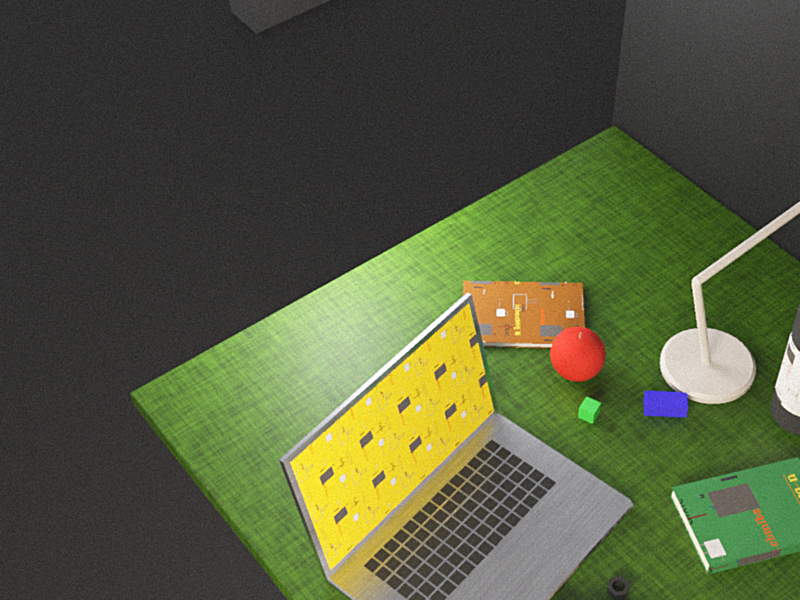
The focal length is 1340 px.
- What depth does the camera see the laptop at (x=443, y=484) at? Roughly is fine.
- 1.8 m
- What distance separates point (x=746, y=371) from the camera? Roughly is fine.
- 1.9 m
- Tell which is farther away: point (x=254, y=581) or the block at (x=665, y=404).
- point (x=254, y=581)
- Checking: how far is the cube at (x=589, y=410) from my camera right now? Roughly is fine.
- 1.9 m
